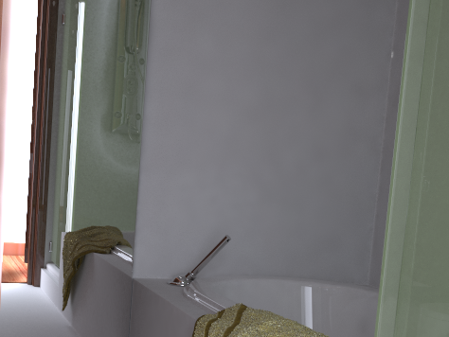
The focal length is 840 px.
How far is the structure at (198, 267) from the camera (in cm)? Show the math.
Endpoints: (174, 285), (230, 238)
True size ≈ 27.8 cm
Apparent size = √((230 - 174)² + (285 - 238)²) = 73 px
Distance = focal length × true size / apparent size = 840 × 27.8 / 73 = 319.9 cm
